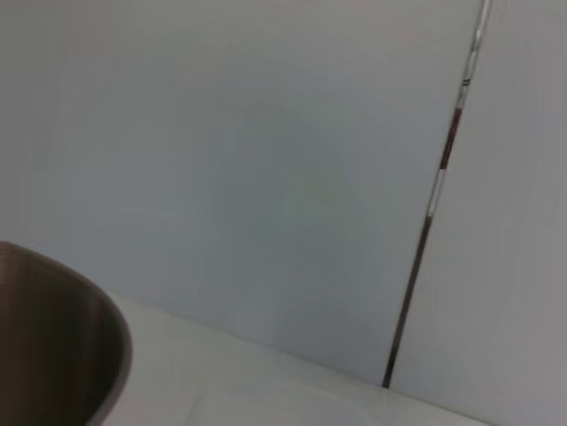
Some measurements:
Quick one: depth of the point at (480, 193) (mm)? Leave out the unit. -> 359
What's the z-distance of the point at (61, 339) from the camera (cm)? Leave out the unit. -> 21.4
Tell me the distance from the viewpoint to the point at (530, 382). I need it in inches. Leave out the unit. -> 14.3
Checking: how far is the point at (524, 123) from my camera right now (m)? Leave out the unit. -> 0.346
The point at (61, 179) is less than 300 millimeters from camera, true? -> no
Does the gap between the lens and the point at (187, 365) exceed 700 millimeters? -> no
